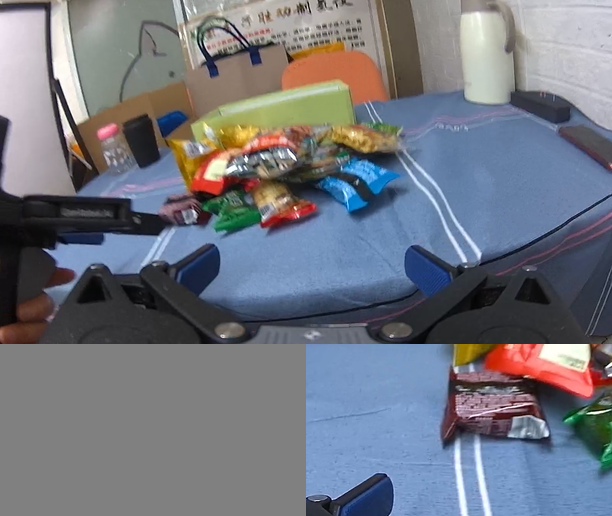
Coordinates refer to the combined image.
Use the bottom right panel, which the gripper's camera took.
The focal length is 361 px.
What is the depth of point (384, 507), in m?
0.122
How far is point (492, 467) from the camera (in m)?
0.227
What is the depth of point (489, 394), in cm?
24.4
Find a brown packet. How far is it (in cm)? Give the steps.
Location: (492, 410)
Edges: (446, 405), (539, 403)
Span in the image = sqrt((539 - 446)^2 + (405 - 403)^2) = 93 px
Real span ≈ 6.2 cm
Depth = focal length * real span / span in the image = 361 * 6.2 / 93 = 24.1 cm
